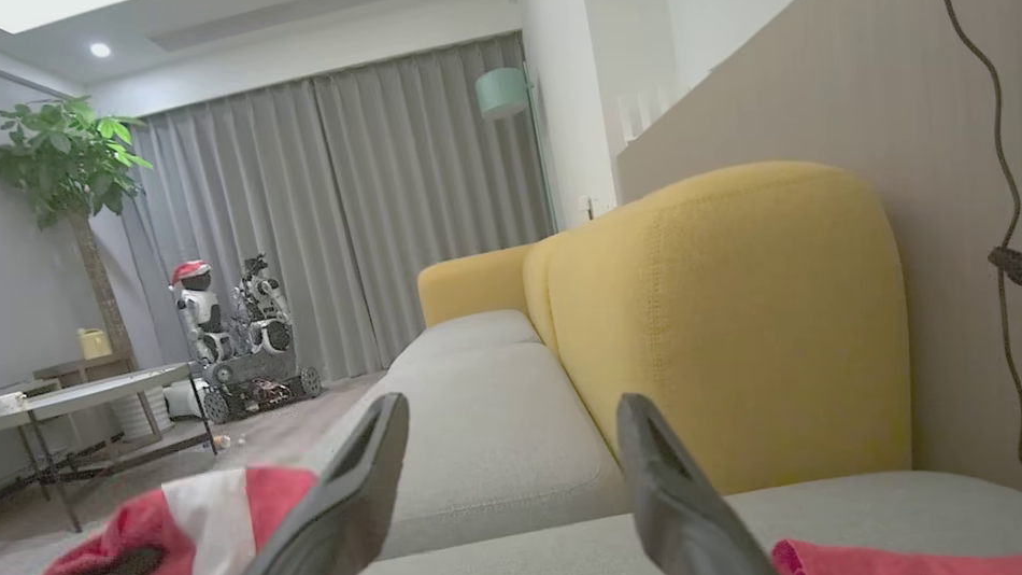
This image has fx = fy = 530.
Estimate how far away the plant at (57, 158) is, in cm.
275.2
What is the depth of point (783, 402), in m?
0.582
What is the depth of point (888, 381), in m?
0.583
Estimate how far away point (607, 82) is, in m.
1.781
